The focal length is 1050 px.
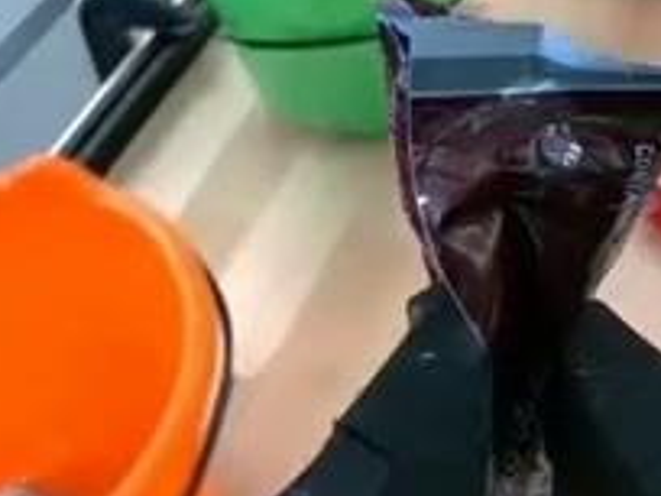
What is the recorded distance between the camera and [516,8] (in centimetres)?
60.8

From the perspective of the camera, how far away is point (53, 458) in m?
0.447

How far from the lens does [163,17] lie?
613 mm

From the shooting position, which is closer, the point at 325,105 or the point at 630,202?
the point at 630,202

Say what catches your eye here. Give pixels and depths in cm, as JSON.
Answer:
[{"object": "dark brown candy", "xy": [520, 170], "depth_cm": 9.2}]

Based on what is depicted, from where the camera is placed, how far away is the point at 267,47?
493mm

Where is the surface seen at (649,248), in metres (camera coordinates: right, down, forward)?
(0.150, 0.000, 0.482)

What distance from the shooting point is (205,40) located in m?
0.631

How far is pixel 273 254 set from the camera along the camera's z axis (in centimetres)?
51.9

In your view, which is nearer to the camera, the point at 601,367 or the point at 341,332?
the point at 601,367

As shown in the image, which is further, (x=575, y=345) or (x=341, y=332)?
(x=341, y=332)

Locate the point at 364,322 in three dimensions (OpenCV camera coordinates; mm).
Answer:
(17, 33, 484)

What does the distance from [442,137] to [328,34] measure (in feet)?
1.293

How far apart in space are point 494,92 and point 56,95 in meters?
1.967

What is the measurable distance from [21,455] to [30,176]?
130mm

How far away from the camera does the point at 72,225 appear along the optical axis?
1.262 ft

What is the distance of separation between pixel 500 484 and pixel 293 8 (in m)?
0.388

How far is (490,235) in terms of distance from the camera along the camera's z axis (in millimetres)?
94
